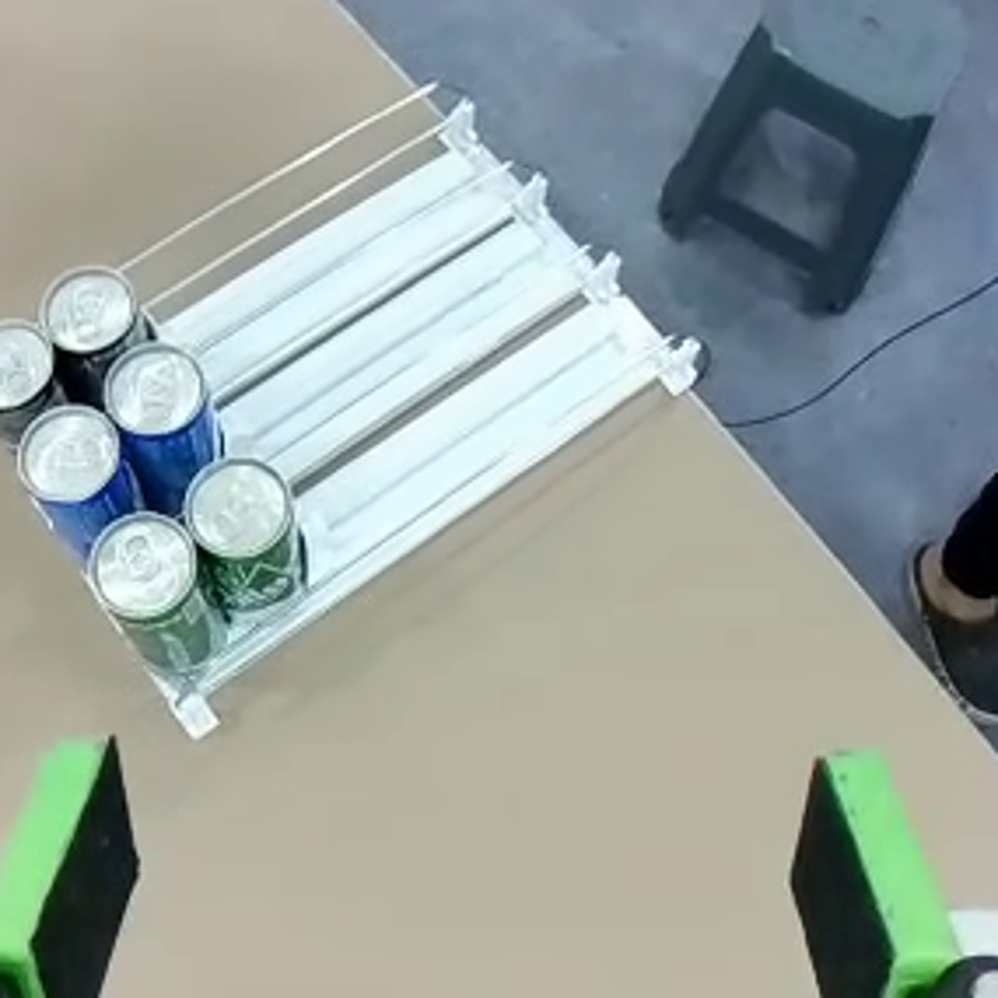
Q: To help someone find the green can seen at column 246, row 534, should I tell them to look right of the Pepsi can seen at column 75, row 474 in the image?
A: yes
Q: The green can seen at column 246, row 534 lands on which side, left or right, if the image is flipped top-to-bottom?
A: left
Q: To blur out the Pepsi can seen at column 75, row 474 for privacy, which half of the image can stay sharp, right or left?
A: right
